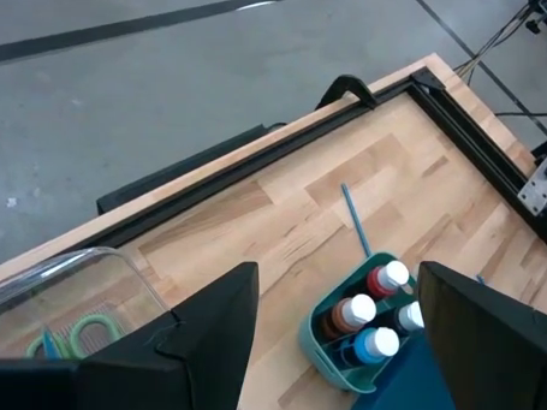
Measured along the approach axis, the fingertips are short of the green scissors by 188 millimetres.
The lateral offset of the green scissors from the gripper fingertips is 225 millimetres left.
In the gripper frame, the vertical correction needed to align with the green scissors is 181 millimetres down.
